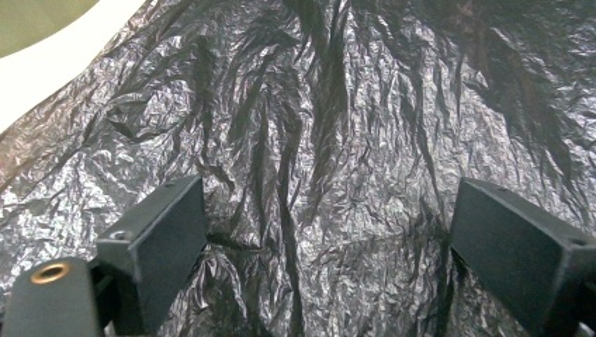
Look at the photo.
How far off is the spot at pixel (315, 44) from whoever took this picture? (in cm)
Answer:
I'd say 16.6 centimetres.
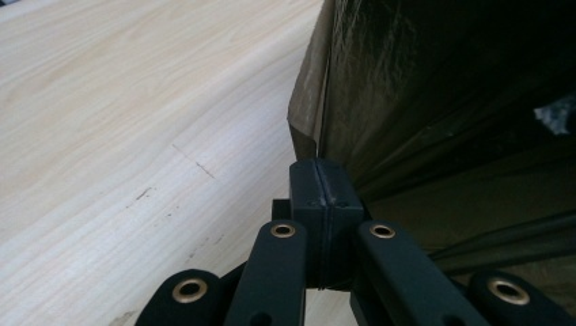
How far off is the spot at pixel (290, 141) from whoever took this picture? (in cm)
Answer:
I'd say 25.4 centimetres.
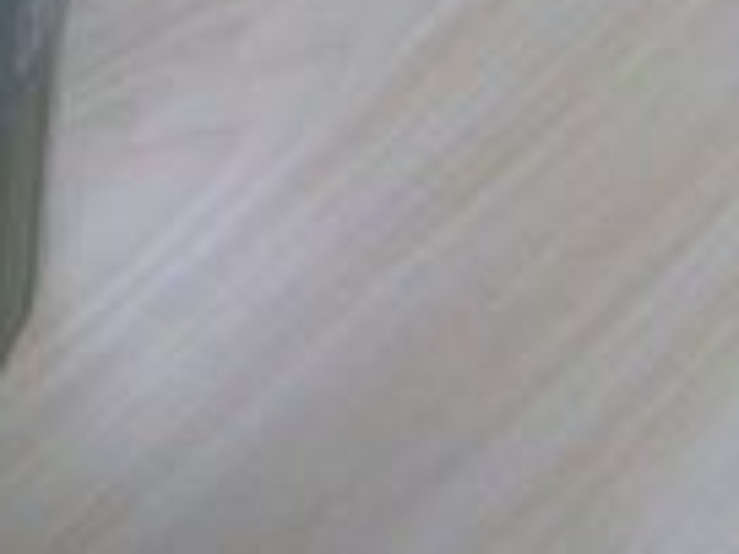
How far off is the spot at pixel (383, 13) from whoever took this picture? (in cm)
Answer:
I'd say 29.5 centimetres.
